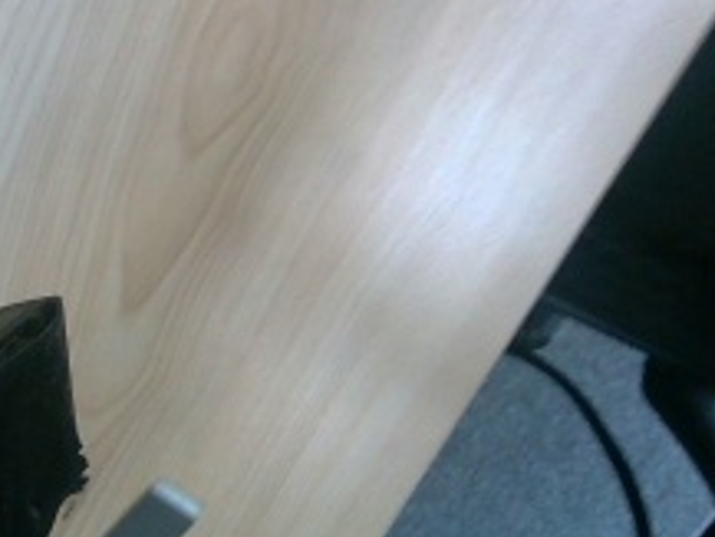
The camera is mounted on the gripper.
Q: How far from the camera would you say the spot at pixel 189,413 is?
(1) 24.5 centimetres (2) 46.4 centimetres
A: (1) 24.5 centimetres
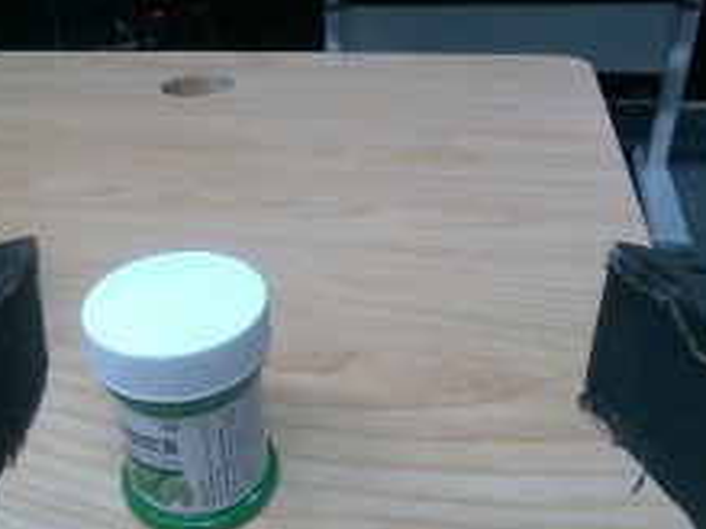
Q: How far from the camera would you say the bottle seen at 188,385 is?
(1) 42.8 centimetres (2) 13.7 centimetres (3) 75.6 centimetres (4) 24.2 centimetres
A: (2) 13.7 centimetres
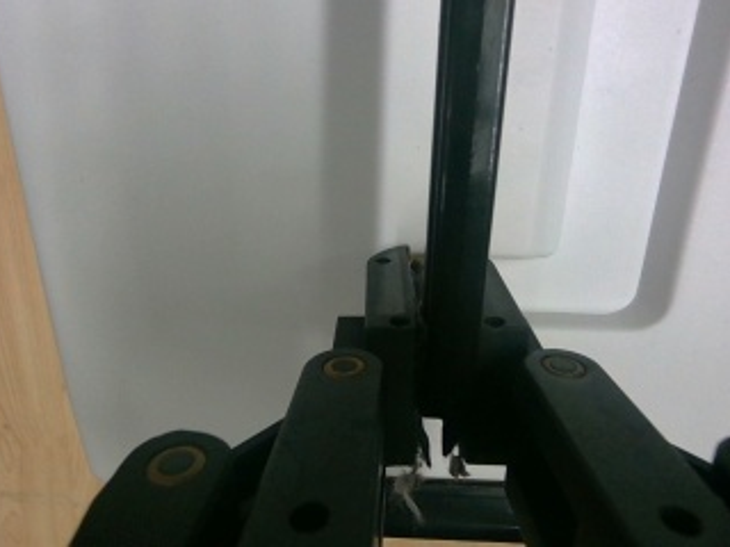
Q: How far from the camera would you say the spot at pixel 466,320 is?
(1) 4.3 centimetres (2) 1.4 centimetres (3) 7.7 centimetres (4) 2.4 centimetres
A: (3) 7.7 centimetres
